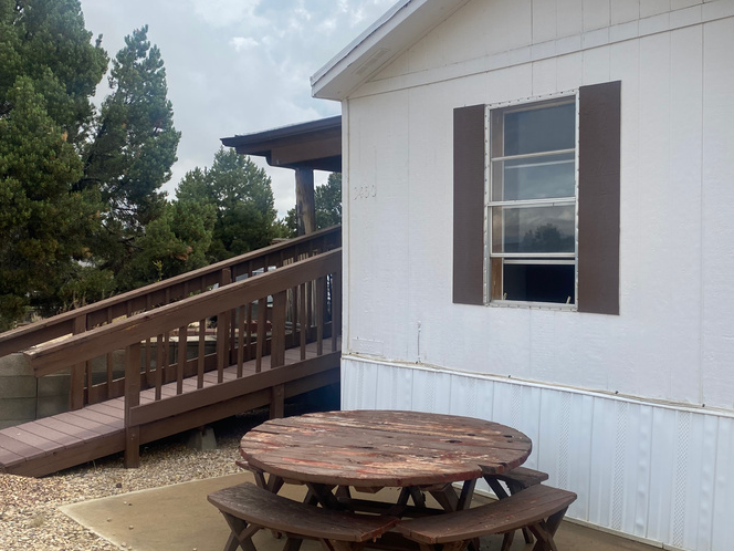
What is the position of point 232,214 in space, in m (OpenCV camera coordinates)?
(-2.91, -1.34, 17.39)

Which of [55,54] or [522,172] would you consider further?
[55,54]

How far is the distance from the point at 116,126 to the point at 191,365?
604 centimetres

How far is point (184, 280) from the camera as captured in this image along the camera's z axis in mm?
7956

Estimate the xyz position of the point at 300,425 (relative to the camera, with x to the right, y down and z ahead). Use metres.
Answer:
(-0.36, 0.82, 4.31)

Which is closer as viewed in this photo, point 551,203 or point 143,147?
point 551,203

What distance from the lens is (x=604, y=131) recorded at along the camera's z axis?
4375mm

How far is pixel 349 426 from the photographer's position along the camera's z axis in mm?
4279

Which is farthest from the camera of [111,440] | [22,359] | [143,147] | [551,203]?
[143,147]

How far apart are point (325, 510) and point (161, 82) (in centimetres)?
1038

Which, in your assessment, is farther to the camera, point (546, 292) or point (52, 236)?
point (52, 236)

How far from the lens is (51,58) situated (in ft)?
37.4

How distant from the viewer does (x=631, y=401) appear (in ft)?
13.9

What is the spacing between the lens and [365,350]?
5913 mm

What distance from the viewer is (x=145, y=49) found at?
12.6 m

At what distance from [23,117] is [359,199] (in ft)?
20.1

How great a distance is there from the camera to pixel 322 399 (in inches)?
318

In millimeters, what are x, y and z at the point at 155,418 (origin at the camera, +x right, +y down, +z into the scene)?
(-1631, 1112, 6206)

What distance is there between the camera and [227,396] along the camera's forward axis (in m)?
6.53

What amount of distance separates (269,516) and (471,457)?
0.95 meters

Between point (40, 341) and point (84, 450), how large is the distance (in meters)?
1.39

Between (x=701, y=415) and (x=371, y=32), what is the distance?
3.29 m

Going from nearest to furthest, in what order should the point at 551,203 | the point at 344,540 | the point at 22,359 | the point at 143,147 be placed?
the point at 344,540 → the point at 551,203 → the point at 22,359 → the point at 143,147
